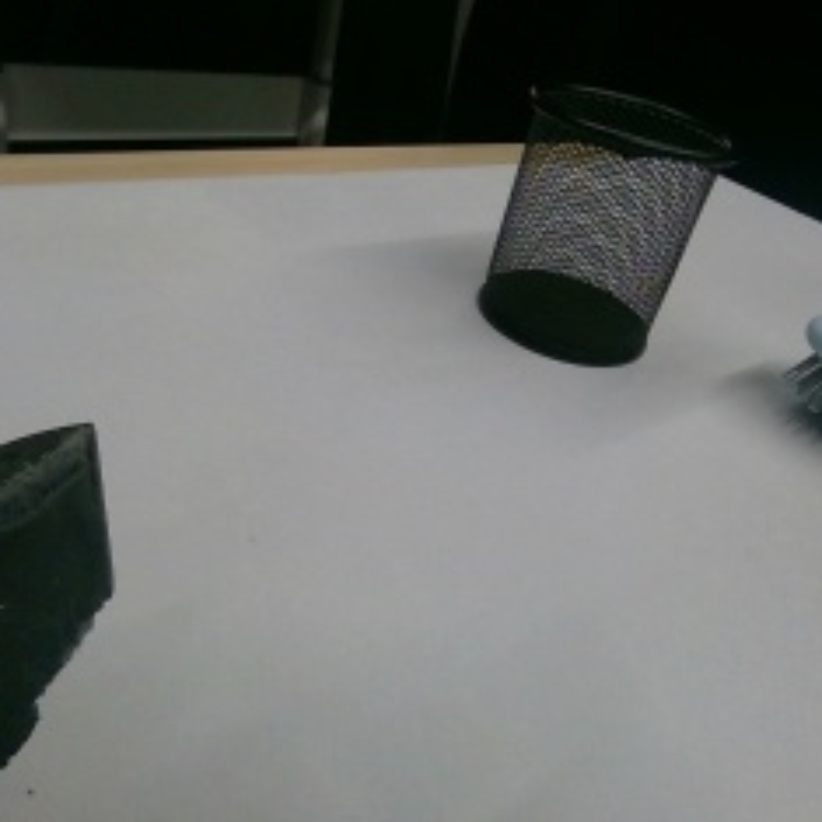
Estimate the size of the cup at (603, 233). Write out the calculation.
Actual size ≈ 12.3 cm
Endpoints: (570, 361), (640, 98)
Size in the image = √((640 - 570)² + (361 - 98)²) = 272 px
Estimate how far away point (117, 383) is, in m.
0.259
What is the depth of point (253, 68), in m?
1.735
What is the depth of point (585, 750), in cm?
18.3
